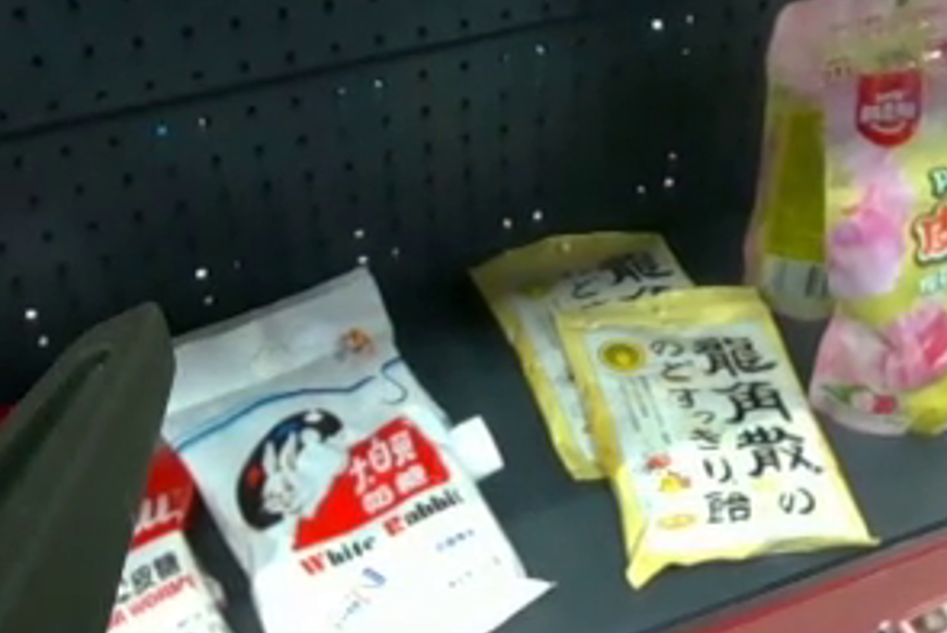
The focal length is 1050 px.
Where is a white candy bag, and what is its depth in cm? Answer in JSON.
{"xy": [303, 422], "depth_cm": 54.1}
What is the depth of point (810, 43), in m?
0.537
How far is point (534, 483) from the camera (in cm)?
57.2
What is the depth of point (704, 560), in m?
0.534
